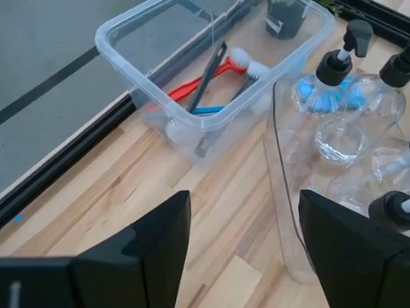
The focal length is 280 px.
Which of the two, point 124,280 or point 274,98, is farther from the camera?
point 274,98

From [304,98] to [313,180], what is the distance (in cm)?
13.6

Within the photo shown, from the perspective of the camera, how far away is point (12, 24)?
1.794 m

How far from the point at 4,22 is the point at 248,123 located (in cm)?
205.9

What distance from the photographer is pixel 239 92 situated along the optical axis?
44.9 centimetres

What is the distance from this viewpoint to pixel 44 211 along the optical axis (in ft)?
1.202

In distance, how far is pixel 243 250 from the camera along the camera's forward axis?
1.145 ft

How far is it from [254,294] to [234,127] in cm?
22.4

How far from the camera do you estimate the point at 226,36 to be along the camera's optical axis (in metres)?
0.537

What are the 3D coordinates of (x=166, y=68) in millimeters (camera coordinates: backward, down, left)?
(-468, -142, 63)

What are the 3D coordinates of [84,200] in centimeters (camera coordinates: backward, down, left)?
(-37.5, 6.2, 16.0)

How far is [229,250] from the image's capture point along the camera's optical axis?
13.73 inches

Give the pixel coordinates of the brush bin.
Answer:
[201, 59]

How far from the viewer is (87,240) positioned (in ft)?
1.150

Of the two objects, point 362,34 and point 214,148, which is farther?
point 214,148

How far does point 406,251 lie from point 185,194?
0.226 feet

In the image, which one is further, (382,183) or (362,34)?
(382,183)

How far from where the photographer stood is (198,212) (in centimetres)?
37.1
